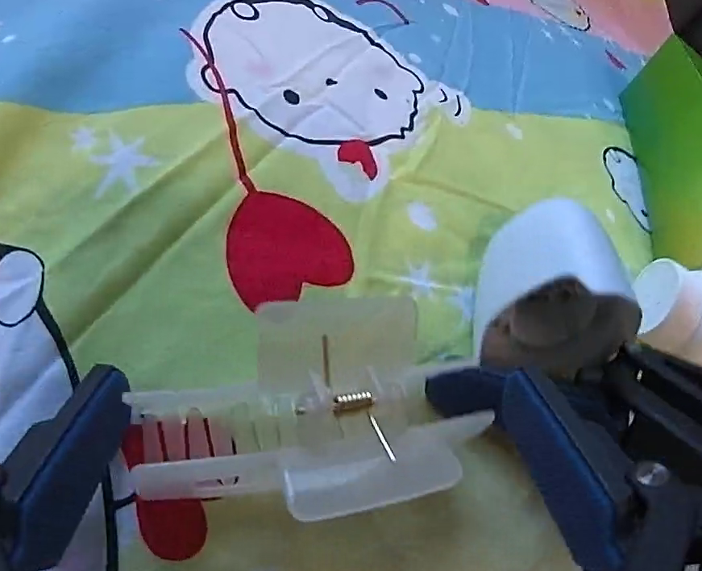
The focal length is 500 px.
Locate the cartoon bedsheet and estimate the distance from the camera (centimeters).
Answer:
(0, 128), 11.9 centimeters

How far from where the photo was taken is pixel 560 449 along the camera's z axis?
0.279ft

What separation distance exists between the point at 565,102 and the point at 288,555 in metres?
0.291

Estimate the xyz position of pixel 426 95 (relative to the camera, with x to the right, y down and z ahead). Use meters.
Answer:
(0.036, -0.087, 0.216)

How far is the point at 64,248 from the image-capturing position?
4.67 inches

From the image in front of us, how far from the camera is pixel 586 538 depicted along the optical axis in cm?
7.0

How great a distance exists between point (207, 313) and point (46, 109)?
0.287 feet

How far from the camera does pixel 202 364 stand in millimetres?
123

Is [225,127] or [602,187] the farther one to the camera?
[602,187]

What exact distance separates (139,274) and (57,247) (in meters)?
0.025

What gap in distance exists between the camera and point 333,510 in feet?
0.301

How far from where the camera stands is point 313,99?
182mm

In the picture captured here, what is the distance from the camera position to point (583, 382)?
13.4cm

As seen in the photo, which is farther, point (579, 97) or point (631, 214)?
point (579, 97)

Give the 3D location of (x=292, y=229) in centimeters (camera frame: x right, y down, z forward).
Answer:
(-1.8, -1.7, 15.3)

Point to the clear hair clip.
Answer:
(322,418)

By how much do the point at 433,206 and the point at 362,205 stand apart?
0.095 feet

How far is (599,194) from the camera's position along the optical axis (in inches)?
9.40

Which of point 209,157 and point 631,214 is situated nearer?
point 209,157
